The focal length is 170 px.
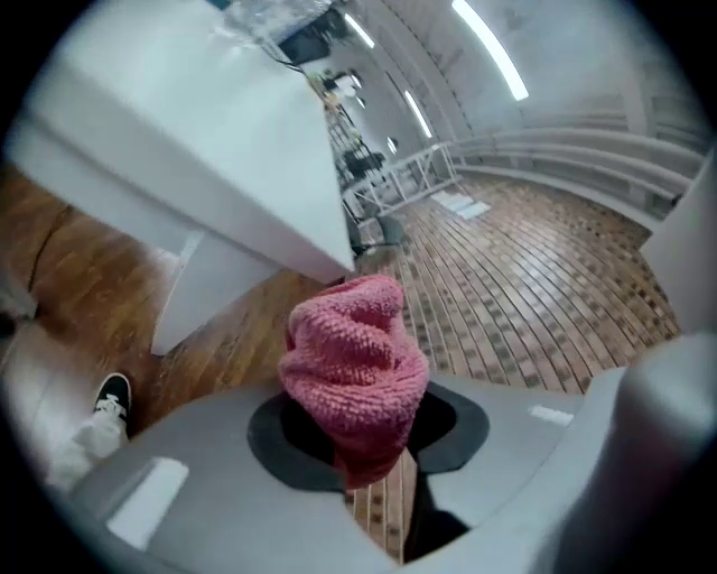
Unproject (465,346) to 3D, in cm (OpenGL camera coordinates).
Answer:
(44.8, -27.7, -63.3)

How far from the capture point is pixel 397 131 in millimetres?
4257

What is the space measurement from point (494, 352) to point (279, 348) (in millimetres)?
1014

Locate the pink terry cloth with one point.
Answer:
[356,364]

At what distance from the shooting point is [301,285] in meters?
1.20

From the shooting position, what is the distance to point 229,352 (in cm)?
58.4

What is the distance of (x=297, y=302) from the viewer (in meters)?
1.09

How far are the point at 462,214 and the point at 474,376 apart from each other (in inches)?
58.12

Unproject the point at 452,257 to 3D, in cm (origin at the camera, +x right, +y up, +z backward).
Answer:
(63.4, 17.5, -109.0)

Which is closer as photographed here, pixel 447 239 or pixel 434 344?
pixel 434 344

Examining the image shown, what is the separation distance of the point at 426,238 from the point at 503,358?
1.18 metres

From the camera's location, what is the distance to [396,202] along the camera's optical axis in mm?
2752

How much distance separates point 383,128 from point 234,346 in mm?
6369

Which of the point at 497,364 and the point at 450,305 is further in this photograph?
the point at 450,305

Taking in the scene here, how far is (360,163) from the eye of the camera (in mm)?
3371

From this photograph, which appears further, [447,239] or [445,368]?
[447,239]

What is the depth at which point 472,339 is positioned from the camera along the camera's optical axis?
2.099 ft

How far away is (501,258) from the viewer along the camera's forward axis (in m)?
0.84
